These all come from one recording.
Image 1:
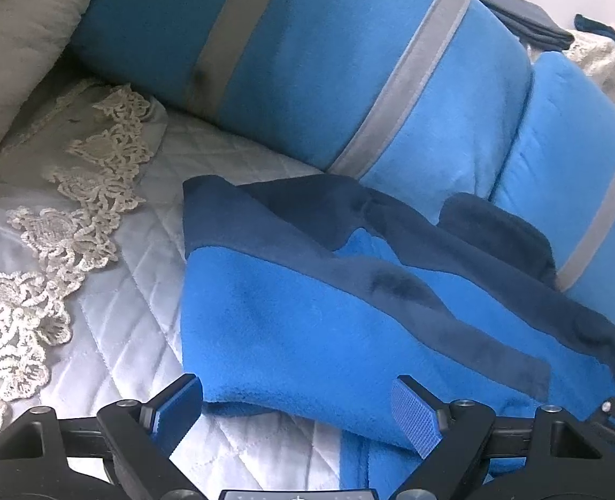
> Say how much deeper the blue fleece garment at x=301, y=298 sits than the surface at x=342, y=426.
0.044m
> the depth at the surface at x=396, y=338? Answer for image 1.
0.240m
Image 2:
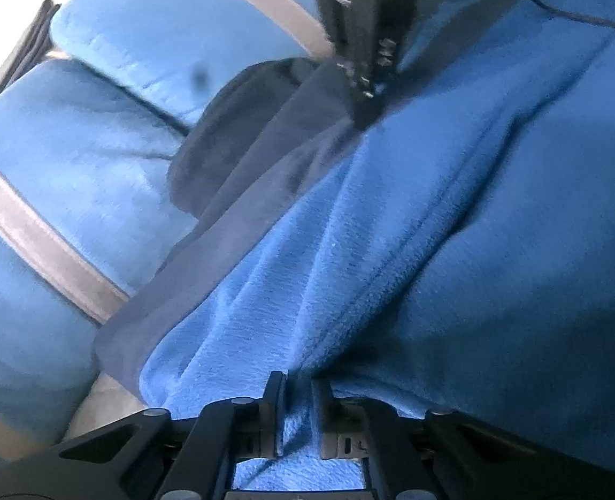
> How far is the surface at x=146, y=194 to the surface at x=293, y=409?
0.304m
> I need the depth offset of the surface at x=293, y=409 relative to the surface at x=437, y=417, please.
0.041m
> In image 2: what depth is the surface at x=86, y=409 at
0.332m
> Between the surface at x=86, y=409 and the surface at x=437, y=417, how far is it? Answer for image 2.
0.371m
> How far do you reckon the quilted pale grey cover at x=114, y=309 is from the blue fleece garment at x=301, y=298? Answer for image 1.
0.118m
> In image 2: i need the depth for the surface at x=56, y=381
0.325m
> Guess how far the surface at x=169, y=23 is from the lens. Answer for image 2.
0.384m
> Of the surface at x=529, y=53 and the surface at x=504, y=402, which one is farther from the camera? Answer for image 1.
the surface at x=529, y=53
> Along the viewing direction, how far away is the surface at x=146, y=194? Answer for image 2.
0.367m
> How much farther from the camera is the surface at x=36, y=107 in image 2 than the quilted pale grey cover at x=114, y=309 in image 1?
0.115m
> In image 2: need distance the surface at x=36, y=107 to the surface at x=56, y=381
0.293m
